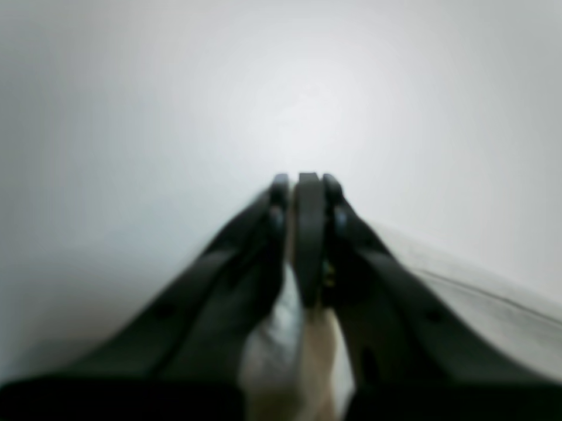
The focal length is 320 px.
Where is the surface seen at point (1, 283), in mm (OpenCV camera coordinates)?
(-109, 29, 128)

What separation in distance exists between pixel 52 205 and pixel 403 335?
0.449ft

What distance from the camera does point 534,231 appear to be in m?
0.146

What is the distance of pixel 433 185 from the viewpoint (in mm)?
143

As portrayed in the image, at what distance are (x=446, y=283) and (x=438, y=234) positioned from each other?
2.3cm

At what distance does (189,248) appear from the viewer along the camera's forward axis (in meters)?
0.134

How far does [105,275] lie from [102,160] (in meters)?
0.046

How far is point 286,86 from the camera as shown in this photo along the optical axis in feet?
0.457

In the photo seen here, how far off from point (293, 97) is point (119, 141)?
75 mm

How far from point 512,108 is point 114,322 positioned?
0.666ft

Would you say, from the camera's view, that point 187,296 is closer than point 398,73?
Yes

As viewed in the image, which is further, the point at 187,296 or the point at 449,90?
the point at 449,90

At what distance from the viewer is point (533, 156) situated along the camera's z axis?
0.147 metres

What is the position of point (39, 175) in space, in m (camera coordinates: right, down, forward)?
(-0.095, -0.014, 0.131)

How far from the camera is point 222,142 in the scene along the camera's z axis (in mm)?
136

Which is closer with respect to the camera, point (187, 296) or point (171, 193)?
point (187, 296)

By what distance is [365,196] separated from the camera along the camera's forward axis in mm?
140

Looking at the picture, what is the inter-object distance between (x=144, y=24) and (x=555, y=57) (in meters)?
0.194

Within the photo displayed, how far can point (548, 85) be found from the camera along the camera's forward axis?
14.9cm

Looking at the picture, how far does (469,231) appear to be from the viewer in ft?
0.471

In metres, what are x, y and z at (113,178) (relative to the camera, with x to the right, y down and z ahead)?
(-0.068, -0.013, 0.133)
